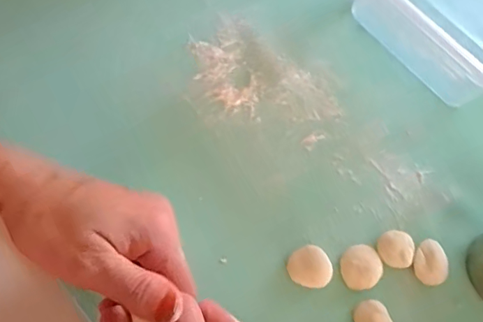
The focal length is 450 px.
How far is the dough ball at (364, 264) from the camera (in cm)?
34.9
